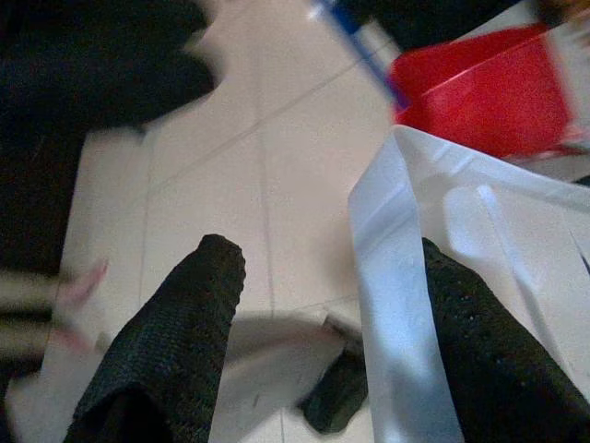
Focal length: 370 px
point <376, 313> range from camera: 9.1 cm
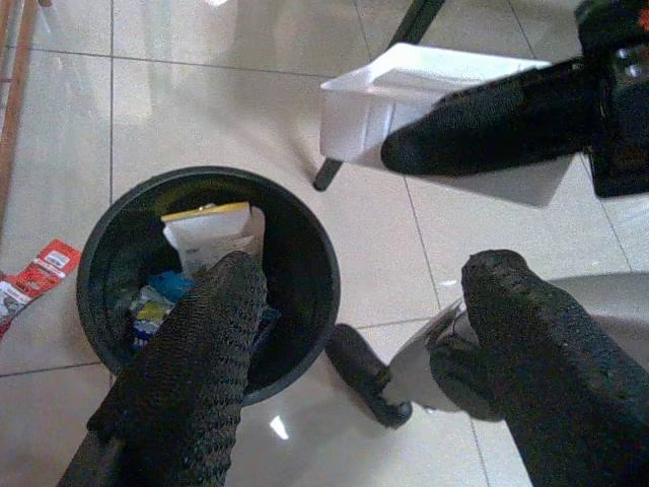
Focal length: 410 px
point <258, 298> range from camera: 9.9 cm
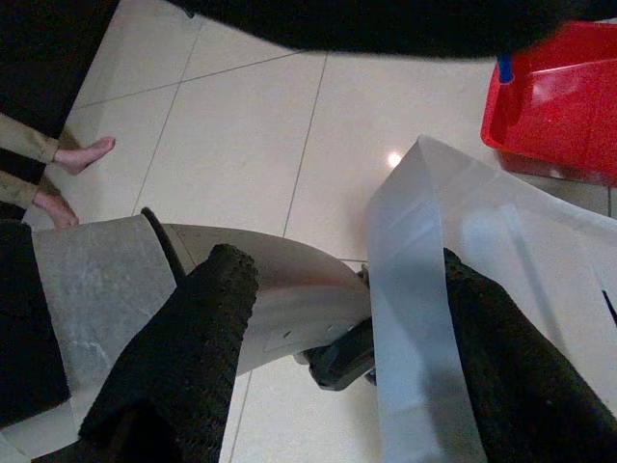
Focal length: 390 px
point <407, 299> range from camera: 10.0 cm
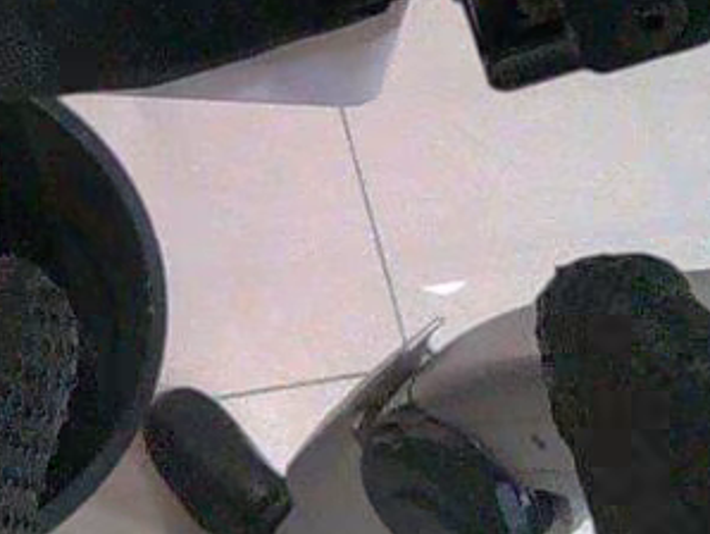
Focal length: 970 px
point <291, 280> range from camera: 78.3 cm
